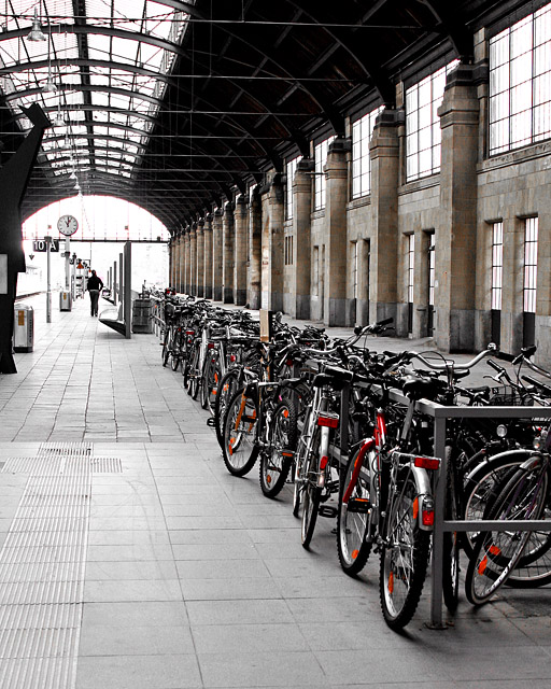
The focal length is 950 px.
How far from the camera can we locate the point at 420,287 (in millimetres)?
23625

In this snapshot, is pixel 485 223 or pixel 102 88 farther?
pixel 102 88

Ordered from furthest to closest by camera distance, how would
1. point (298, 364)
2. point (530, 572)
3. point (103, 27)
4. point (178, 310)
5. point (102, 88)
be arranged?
point (102, 88) > point (103, 27) > point (178, 310) > point (298, 364) > point (530, 572)

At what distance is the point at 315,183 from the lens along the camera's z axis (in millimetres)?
35031

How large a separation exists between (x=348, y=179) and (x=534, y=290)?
13.5 meters

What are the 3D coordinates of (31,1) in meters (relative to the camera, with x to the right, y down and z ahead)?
(-7.49, -10.54, 29.06)

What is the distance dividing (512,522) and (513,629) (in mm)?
477

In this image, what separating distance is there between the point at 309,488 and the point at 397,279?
2019cm

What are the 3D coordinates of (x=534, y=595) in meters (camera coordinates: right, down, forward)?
(1.32, 1.28, 4.81)

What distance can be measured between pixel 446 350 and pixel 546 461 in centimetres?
1587

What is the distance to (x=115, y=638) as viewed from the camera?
13.1 ft

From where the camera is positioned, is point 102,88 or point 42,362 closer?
point 42,362

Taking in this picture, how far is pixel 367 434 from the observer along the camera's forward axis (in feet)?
17.9

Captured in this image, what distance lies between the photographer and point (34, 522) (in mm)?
6000

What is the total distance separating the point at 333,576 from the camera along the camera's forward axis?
5062mm

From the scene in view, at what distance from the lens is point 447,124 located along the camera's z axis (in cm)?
2002

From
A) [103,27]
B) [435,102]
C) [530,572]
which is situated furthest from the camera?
[103,27]

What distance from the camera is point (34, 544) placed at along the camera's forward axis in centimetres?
550

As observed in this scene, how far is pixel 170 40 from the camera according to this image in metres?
32.1

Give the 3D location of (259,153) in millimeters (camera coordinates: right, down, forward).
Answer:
(-705, -8632, 42719)

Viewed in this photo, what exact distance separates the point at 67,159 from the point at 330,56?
1657 inches

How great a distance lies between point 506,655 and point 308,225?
3198 centimetres

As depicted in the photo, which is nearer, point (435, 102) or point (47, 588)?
point (47, 588)
